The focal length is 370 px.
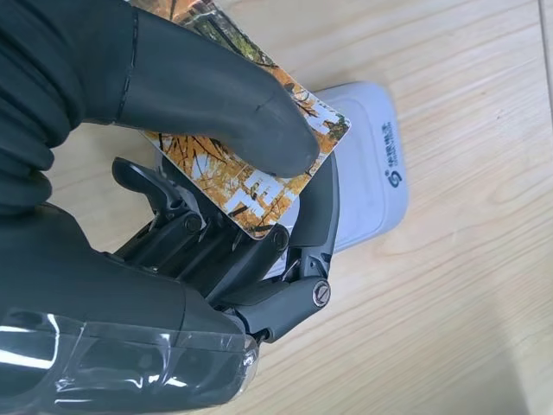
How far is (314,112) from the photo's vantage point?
0.434ft

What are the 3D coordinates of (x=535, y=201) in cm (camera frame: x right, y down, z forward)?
(20.0, -0.4, 27.2)

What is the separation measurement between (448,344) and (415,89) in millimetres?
193

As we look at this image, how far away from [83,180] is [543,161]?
1.007 ft

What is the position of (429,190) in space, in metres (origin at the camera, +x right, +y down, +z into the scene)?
(0.104, -0.011, 0.244)

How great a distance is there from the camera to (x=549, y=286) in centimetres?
29.6

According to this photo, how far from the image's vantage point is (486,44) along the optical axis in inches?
9.17

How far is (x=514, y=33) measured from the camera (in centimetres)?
23.7

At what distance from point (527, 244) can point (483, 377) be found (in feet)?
0.385

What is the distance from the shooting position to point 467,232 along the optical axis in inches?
10.22

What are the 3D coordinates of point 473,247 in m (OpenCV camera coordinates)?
(0.146, 0.030, 0.264)

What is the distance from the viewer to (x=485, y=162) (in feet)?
0.825

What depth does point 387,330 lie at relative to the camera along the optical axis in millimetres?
258

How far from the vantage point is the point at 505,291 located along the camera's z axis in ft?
0.929

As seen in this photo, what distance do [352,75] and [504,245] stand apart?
0.178 m

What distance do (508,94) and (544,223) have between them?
111 millimetres

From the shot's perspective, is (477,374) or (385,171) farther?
(477,374)

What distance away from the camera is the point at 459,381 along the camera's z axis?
289 millimetres

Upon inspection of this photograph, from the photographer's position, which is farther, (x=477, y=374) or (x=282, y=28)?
(x=477, y=374)

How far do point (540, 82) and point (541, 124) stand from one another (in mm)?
30

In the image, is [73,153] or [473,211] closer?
[73,153]
